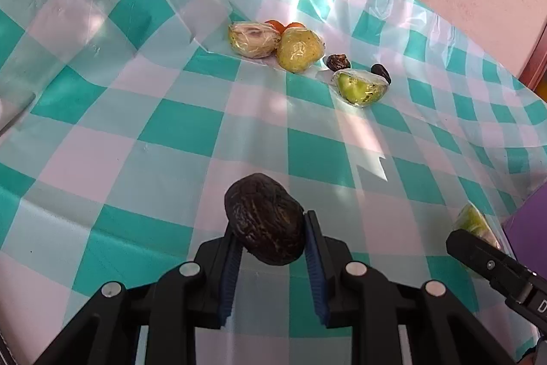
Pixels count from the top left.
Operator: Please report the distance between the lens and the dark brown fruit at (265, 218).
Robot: The dark brown fruit at (265, 218) sits about 96 mm away.
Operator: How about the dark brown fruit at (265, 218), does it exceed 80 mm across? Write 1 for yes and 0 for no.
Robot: 0
